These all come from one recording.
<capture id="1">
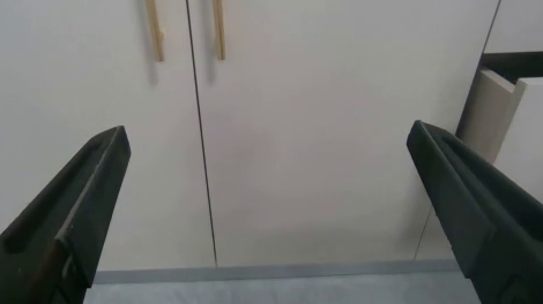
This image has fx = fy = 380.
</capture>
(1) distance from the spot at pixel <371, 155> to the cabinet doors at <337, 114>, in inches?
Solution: ~3.9 in
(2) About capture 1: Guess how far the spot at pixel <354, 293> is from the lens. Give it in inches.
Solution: ~32.8 in
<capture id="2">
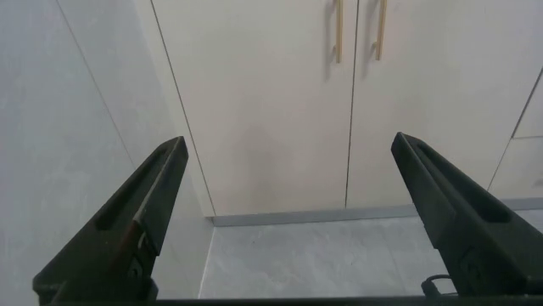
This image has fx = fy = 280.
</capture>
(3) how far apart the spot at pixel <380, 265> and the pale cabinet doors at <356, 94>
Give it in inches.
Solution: ~19.6 in
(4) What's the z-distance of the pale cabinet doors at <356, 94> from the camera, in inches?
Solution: ~24.7 in
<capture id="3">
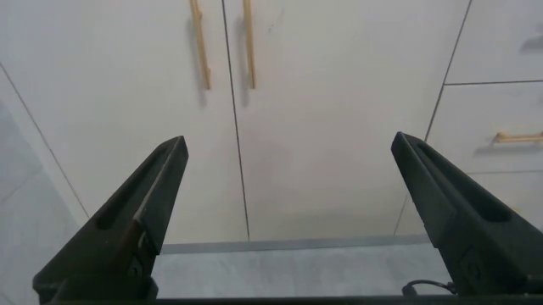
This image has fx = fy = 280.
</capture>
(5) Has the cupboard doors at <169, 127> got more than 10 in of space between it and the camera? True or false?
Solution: true
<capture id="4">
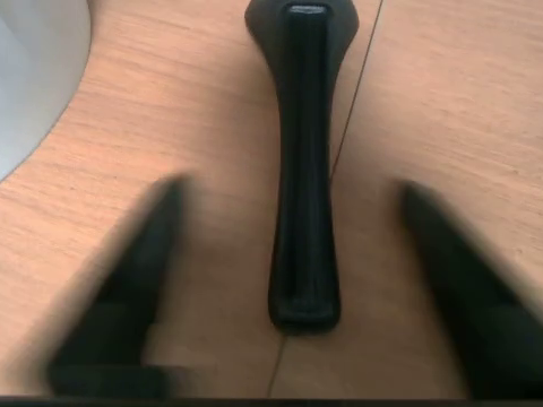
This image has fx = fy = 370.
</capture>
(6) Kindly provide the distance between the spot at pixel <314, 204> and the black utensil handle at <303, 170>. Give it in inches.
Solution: ~0.5 in
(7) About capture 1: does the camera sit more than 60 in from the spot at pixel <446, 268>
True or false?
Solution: false
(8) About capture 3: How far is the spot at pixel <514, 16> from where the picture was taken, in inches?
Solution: ~18.0 in
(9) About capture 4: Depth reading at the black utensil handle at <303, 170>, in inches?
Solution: ~5.1 in
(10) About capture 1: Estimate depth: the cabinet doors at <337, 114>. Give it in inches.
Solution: ~22.5 in
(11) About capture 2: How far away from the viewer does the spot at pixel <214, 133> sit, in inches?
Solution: ~26.8 in
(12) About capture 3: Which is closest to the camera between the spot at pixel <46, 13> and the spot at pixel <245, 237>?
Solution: the spot at pixel <46, 13>
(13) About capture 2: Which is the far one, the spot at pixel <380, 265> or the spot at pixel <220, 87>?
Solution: the spot at pixel <380, 265>
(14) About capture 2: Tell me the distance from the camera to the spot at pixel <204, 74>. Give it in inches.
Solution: ~23.6 in
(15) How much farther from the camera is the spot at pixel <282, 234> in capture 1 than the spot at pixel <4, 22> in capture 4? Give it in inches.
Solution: 23.1 in
